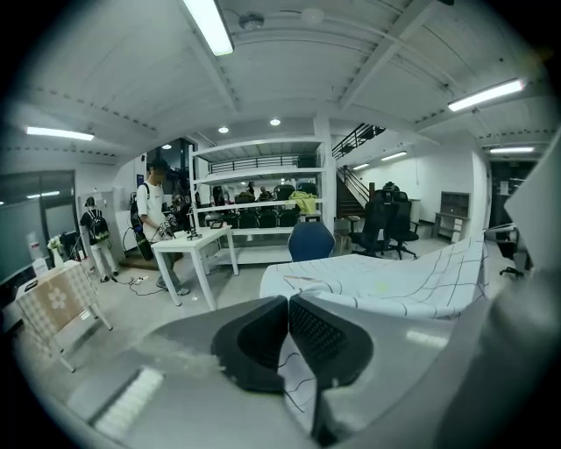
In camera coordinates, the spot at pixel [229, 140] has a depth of 6.2 metres.
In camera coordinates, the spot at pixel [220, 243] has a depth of 2.4 metres.
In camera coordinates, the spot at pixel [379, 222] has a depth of 1.5 metres.
